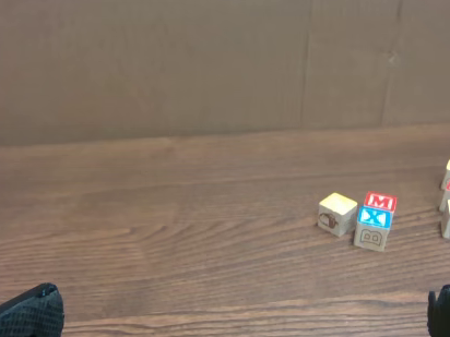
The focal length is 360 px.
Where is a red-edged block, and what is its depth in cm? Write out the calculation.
Position in the image: (380, 201)
Opposite edges: (366, 198), (396, 205)
Apparent size = sqrt((396 - 366)**2 + (205 - 198)**2) = 31 px
True size ~ 3.0 cm
Depth = focal length * true size / apparent size = 360 * 3.0 / 31 = 34.8 cm
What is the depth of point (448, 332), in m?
0.08
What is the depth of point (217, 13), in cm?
54.5
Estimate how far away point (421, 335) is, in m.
0.09
